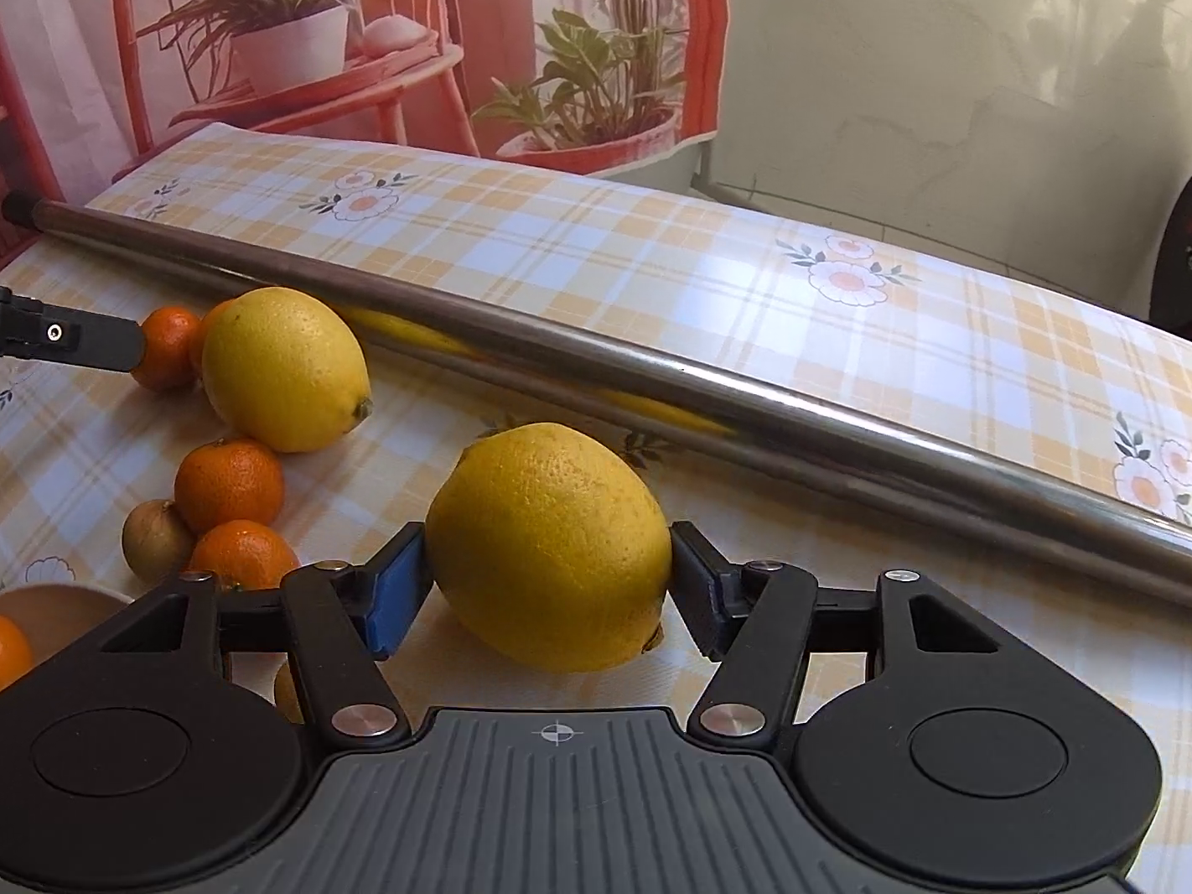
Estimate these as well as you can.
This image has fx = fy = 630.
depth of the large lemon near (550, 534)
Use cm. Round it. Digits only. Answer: 11
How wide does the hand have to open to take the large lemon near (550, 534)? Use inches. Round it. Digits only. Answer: 2
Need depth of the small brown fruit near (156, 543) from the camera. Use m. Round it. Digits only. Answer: 0.16
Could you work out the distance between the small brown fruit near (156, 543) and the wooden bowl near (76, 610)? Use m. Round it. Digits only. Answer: 0.04
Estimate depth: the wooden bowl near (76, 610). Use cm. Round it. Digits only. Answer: 14
